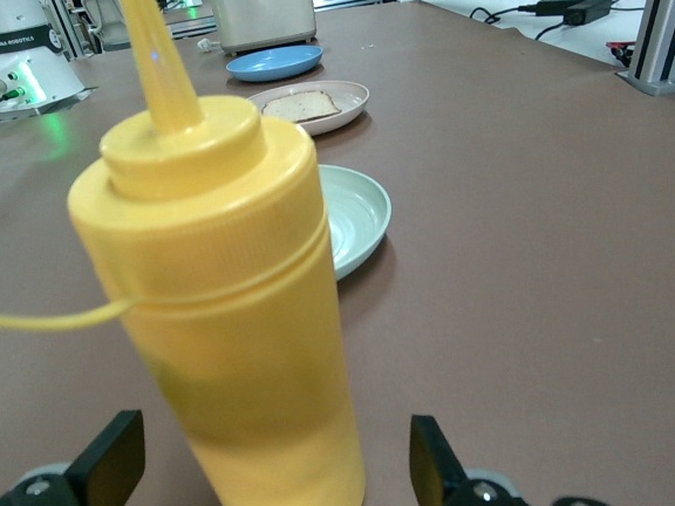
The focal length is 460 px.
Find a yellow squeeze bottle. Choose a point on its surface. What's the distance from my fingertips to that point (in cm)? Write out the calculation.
Where the fingertips would meet: at (281, 424), depth ≈ 16.4 cm
Yellow squeeze bottle: at (197, 211), depth ≈ 9.4 cm
Forward = object depth − fingertip depth = 9.4 − 16.4 = -7.0 cm
Right of the fingertips ≈ -1.3 cm
Down from the fingertips ≈ -7.0 cm
Straight-line distance = √(forward² + right² + down²) = √((-7.0)² + (-1.3)² + (-7.0)²) = 10.0 cm
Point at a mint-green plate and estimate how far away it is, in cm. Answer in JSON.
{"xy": [359, 204], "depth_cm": 39.1}
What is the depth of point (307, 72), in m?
0.880
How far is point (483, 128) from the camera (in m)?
0.527
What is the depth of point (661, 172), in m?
0.389
